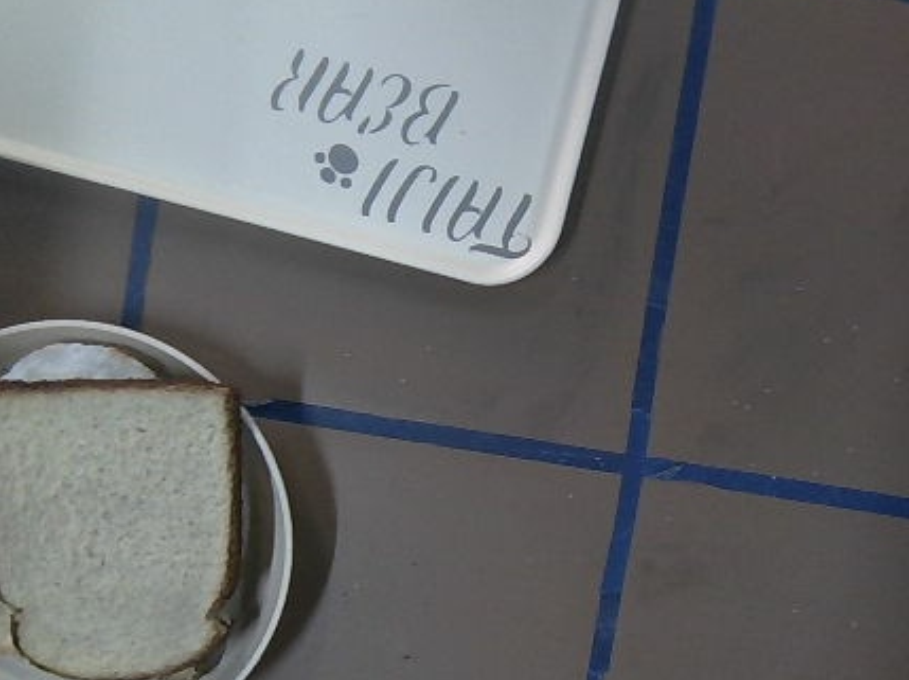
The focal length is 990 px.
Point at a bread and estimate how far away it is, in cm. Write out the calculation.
Location: (111, 479)
Endpoints: (102, 380), (102, 678)
Apparent span = 678 − 380 = 298 px
True span ≈ 13.6 cm
Depth = focal length × true span / apparent span = 990 × 13.6 / 298 = 45.2 cm
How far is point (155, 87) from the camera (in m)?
0.456
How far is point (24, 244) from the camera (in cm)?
46.4
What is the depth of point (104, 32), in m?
0.454
